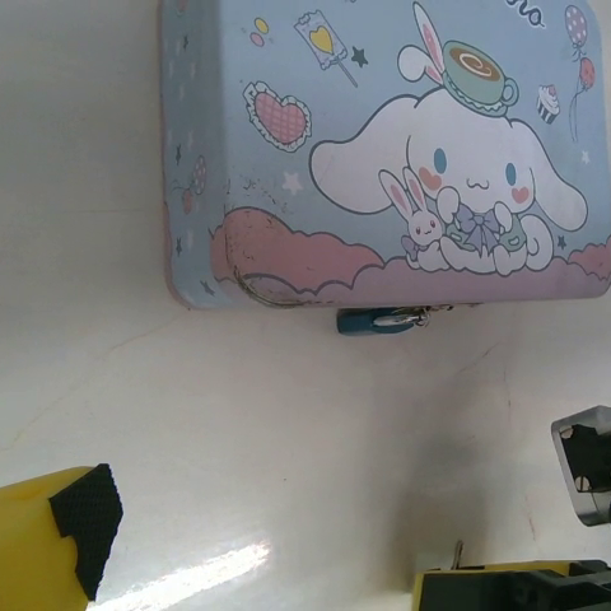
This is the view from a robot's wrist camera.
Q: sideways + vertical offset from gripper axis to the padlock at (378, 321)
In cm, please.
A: right 0.8, down 2.1
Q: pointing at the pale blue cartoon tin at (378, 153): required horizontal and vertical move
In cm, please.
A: right 0.5, up 4.8
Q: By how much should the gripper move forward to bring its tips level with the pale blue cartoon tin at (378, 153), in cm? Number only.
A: 8.4
